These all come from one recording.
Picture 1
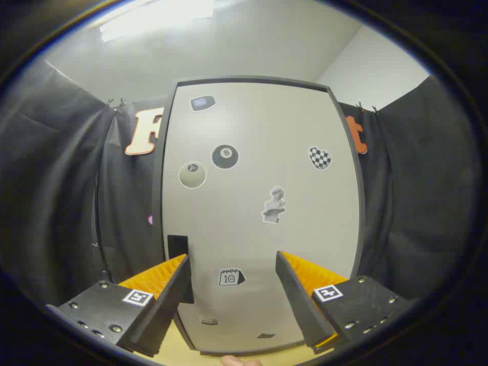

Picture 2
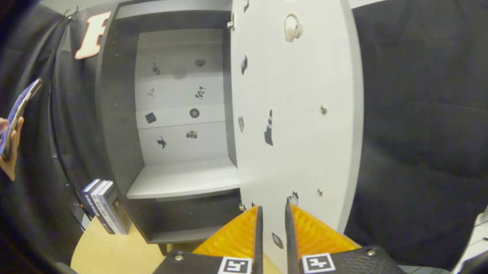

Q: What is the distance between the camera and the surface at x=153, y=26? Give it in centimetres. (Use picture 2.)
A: About 52.4 cm
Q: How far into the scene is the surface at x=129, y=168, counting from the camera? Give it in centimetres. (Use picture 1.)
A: About 60.3 cm
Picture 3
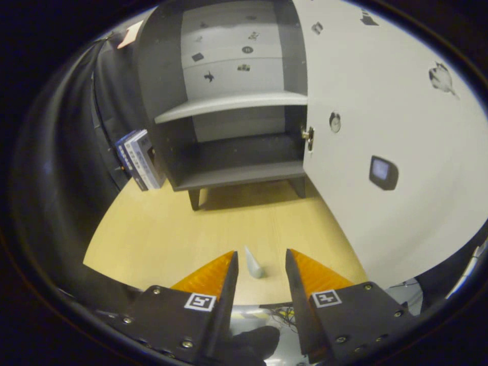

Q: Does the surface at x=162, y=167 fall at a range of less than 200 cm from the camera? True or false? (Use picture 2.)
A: True
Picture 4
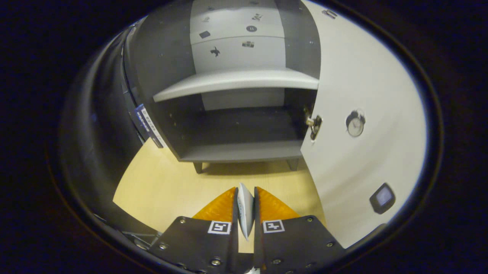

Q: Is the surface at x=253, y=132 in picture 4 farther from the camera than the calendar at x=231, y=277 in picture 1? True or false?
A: True
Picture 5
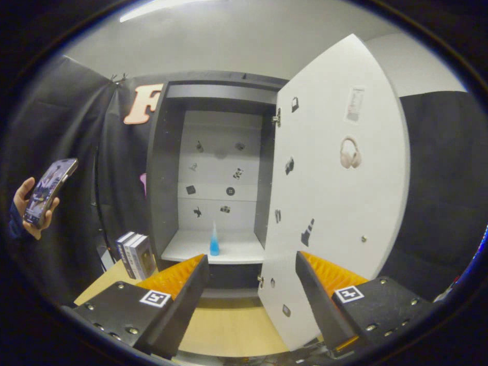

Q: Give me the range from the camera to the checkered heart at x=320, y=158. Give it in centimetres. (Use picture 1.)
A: About 26.3 cm
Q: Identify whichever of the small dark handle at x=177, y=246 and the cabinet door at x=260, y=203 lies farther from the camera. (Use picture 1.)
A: The cabinet door
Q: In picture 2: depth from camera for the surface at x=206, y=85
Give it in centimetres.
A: About 69.9 cm
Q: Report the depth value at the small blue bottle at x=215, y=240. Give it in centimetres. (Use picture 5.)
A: About 52.0 cm
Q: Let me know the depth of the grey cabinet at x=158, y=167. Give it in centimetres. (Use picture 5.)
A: About 47.6 cm
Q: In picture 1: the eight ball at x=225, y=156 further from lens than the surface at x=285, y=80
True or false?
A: False
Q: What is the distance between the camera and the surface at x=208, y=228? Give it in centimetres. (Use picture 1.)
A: About 23.0 cm
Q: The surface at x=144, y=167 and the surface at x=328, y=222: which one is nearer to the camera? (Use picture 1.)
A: The surface at x=328, y=222
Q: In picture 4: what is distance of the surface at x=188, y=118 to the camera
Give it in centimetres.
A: About 35.4 cm
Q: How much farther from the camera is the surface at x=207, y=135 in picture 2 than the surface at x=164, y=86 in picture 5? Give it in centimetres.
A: 30.3 cm
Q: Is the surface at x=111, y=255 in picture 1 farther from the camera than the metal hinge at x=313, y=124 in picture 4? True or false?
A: True
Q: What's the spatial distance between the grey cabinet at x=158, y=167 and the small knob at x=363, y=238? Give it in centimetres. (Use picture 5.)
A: About 53.5 cm
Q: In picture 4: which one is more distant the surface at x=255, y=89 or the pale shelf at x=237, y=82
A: The surface at x=255, y=89
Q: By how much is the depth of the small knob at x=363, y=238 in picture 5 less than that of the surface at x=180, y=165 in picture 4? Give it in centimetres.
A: 28.4 cm
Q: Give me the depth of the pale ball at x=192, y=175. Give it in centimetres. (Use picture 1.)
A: About 24.3 cm
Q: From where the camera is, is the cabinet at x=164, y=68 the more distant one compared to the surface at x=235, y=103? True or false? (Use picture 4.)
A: False
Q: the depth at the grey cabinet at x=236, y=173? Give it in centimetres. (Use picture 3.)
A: About 42.0 cm
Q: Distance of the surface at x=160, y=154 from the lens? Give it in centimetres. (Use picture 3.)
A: About 33.4 cm
